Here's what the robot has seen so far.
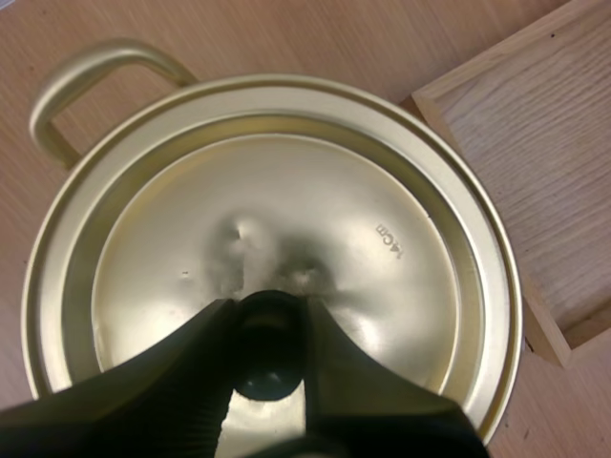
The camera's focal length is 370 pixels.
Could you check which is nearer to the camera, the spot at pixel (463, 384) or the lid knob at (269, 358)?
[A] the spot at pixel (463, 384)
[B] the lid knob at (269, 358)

[B] the lid knob at (269, 358)

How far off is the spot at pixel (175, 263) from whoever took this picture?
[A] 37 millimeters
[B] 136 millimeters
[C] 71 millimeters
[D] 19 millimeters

[B] 136 millimeters

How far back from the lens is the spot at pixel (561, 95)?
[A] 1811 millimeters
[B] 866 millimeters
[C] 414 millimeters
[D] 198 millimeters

[D] 198 millimeters

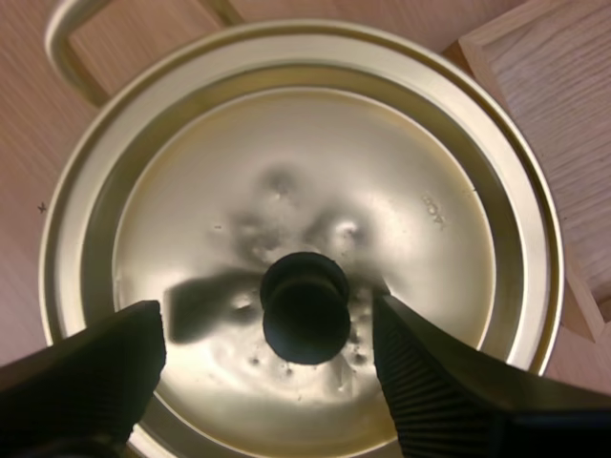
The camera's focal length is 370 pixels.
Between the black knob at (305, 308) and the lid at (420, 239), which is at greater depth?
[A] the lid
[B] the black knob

[A] the lid

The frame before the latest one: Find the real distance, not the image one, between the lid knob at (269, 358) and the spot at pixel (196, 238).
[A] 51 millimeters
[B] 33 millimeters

[A] 51 millimeters

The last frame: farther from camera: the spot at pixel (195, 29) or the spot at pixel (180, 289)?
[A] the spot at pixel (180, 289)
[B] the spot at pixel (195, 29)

[B] the spot at pixel (195, 29)

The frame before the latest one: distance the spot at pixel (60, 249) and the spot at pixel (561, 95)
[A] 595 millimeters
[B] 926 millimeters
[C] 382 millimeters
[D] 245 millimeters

[D] 245 millimeters

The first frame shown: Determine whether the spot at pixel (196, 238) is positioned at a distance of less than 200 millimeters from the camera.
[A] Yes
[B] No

[A] Yes

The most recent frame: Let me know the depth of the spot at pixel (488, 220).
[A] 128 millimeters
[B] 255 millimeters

[A] 128 millimeters

